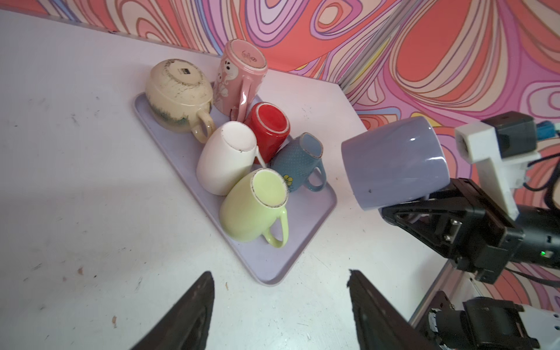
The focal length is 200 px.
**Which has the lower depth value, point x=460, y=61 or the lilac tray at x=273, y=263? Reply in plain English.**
The lilac tray at x=273, y=263 is nearer.

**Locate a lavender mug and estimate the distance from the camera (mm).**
x=394, y=160, 195 mm

